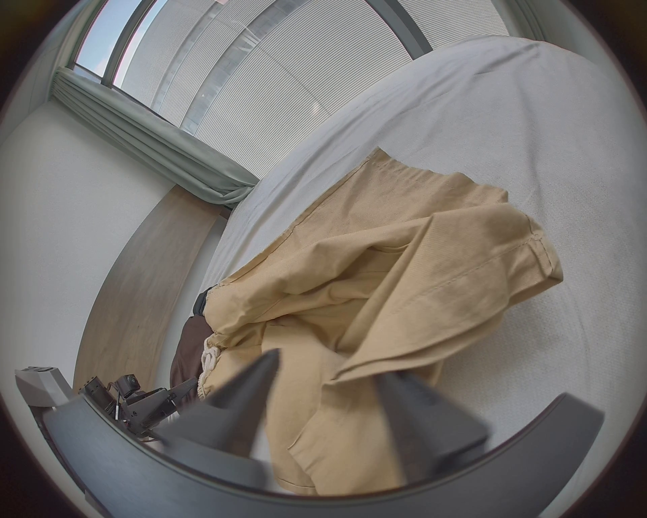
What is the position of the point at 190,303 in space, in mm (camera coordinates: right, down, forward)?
(-727, 244, 803)

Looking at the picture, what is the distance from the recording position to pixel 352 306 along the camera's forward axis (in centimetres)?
13.9

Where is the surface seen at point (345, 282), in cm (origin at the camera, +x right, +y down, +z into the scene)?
(1.7, 1.8, 13.2)

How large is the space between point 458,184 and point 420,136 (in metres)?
0.148

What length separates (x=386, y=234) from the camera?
10.6 centimetres

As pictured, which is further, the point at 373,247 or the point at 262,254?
the point at 262,254

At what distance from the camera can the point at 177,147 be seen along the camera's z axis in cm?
76.6

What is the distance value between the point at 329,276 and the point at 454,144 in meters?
0.226

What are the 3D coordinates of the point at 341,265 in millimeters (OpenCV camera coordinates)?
(13, 5, 121)

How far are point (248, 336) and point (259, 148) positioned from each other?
117.7 centimetres

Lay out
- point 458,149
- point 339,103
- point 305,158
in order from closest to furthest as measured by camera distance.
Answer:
point 458,149, point 305,158, point 339,103

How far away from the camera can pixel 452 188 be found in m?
0.131

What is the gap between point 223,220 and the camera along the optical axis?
3.905 feet

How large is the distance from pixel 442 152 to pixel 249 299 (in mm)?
278

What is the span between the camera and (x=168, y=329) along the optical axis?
645mm

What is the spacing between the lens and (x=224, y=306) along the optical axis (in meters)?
0.188

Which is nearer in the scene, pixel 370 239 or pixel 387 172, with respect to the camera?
pixel 370 239

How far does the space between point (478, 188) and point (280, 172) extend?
0.792 m

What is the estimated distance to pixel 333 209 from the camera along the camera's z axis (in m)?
0.266

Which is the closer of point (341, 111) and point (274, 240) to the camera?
point (274, 240)

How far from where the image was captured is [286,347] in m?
0.154

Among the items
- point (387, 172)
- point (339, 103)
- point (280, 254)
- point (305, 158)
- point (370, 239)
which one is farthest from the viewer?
point (339, 103)

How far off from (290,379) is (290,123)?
120.6 centimetres
